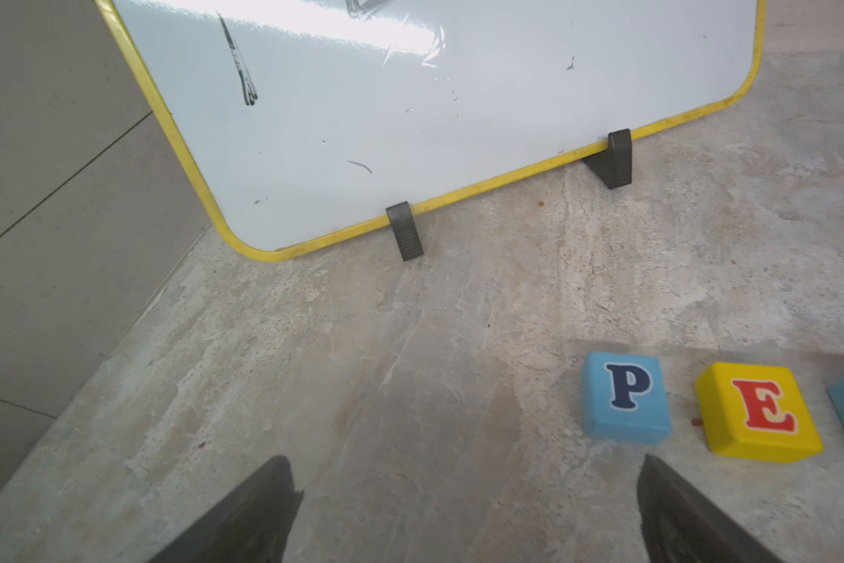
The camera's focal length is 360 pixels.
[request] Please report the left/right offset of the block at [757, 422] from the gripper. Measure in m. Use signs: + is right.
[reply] +0.105
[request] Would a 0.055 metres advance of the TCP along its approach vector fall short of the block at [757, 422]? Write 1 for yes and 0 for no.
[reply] 0
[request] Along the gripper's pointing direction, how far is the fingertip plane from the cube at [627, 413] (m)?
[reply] 0.034
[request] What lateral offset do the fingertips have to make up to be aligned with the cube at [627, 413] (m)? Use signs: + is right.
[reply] +0.061
